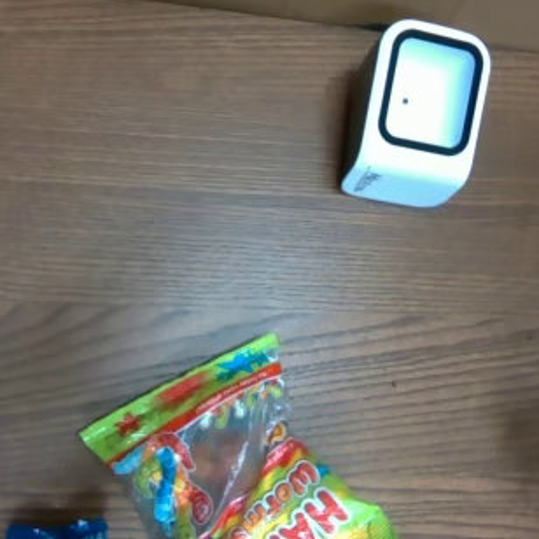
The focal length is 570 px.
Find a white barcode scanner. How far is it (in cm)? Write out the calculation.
Location: (427, 65)
Edge pixels: (399, 204), (432, 25)
Apparent size = √((432 − 399)² + (204 − 25)²) = 182 px
Real size ≈ 13.8 cm
Distance = focal length × real size ÷ apparent size = 570 × 13.8 ÷ 182 = 43.2 cm
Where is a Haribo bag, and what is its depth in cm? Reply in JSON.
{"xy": [228, 480], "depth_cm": 35.7}
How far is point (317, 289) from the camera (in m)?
0.442
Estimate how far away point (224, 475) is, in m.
0.359
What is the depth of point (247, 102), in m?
0.469
